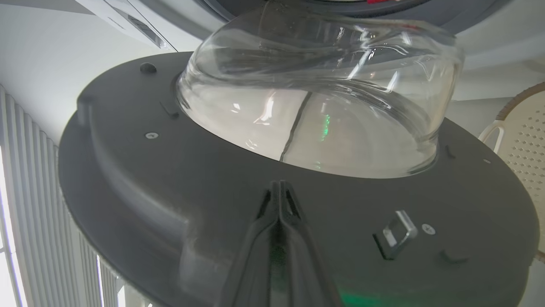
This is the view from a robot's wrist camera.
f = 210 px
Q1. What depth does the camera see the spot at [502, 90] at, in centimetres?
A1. 49.7 centimetres.

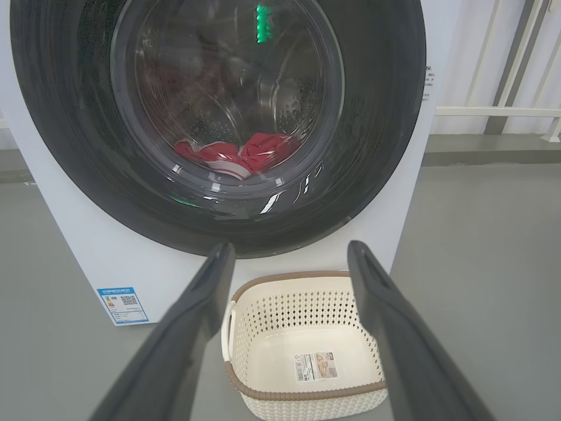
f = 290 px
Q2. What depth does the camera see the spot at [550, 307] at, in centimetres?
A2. 64.6 centimetres.

